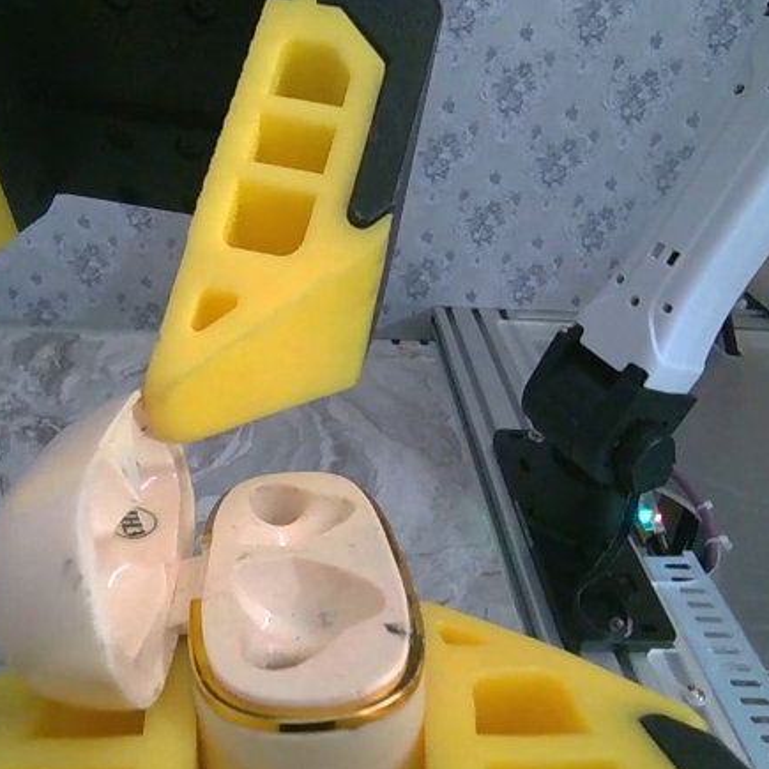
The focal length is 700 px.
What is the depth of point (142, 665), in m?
0.06
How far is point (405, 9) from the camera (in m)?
0.10
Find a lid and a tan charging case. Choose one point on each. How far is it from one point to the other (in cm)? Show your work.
Lid: at (80, 559), depth ≈ 5.5 cm
Tan charging case: at (301, 647), depth ≈ 6.5 cm
Gap in the image plane ≈ 2.1 cm
Depth gap = 6.5 − 5.5 = 1.0 cm
Distance = √(gap in the image plane² + depth gap²) = √(2.1² + 1.0²) = 2.3 cm
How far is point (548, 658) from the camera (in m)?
0.07
